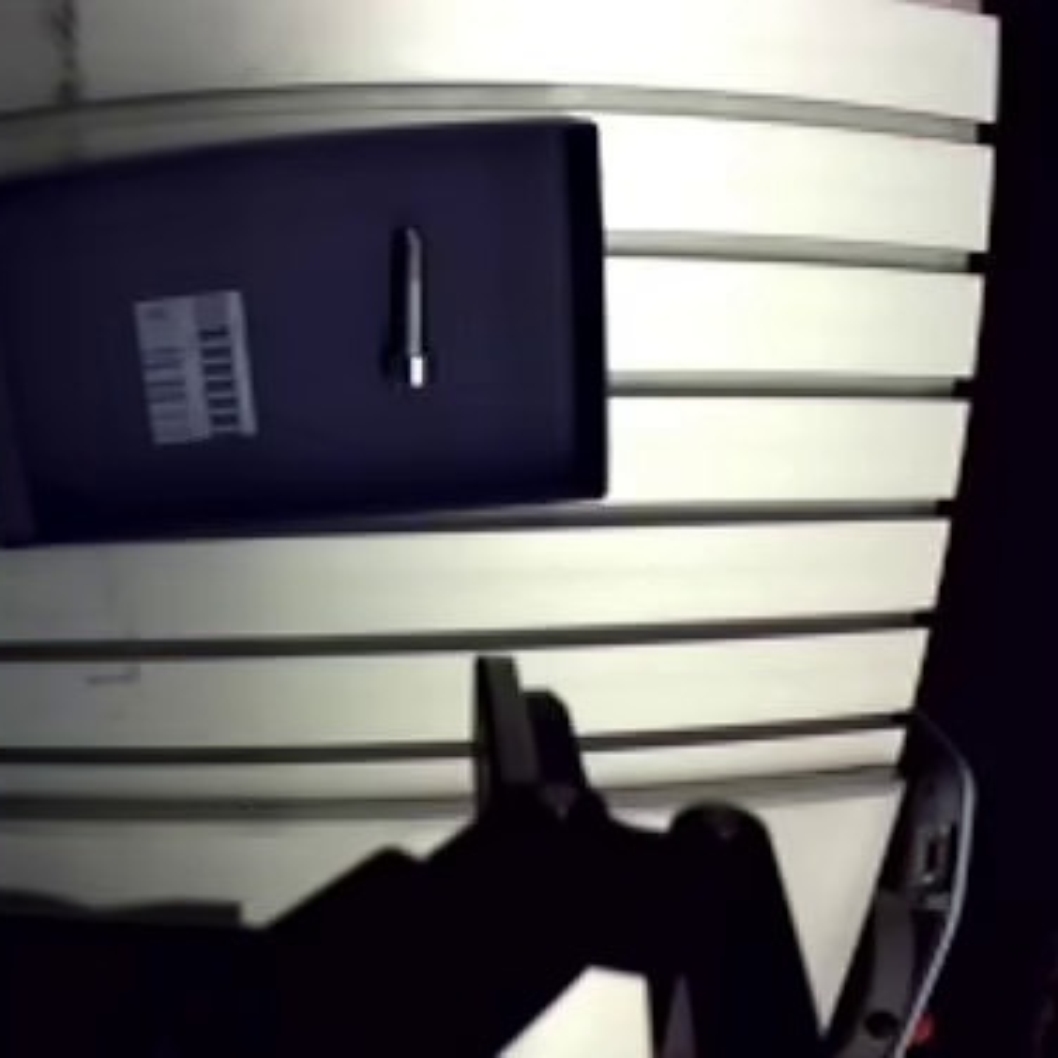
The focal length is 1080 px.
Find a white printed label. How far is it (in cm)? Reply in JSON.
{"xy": [189, 327], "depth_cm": 35.0}
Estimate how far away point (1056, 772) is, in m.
1.647
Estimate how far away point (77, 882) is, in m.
0.445
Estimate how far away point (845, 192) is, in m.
0.343
